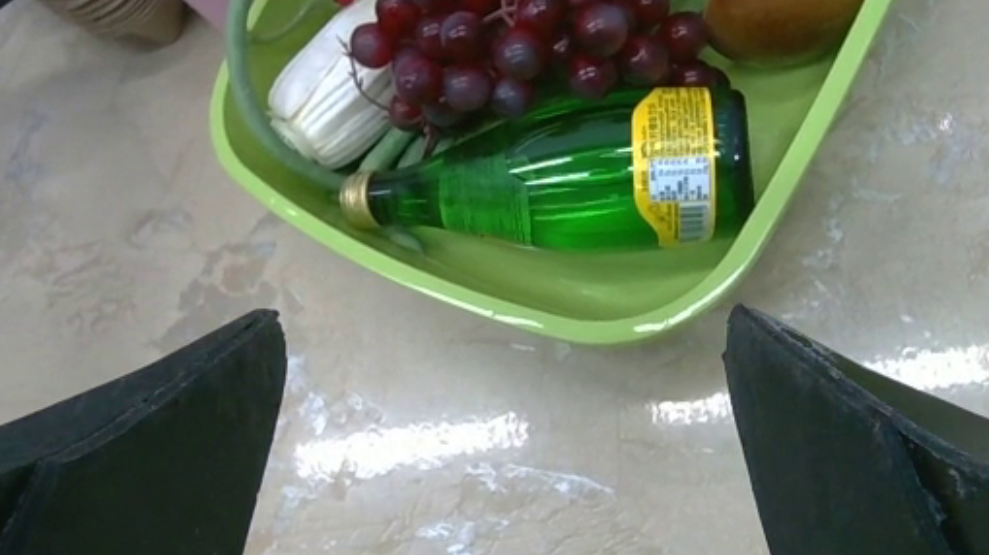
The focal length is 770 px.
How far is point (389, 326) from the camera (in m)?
0.39
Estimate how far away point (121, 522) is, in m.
0.09
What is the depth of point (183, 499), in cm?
10.3
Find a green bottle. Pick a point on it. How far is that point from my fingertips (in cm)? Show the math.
Where the fingertips would meet: pixel (501, 327), depth: about 14.9 cm
Green bottle: pixel (552, 175), depth: about 31.8 cm
Forward = object depth - fingertip depth = 31.8 - 14.9 = 16.9 cm
Right of the fingertips: about 2.0 cm
Down from the fingertips: about -4.3 cm
Total distance = sqrt(forward^2 + right^2 + down^2) = sqrt(16.9^2 + 2.0^2 + (-4.3)^2) = 17.6 cm
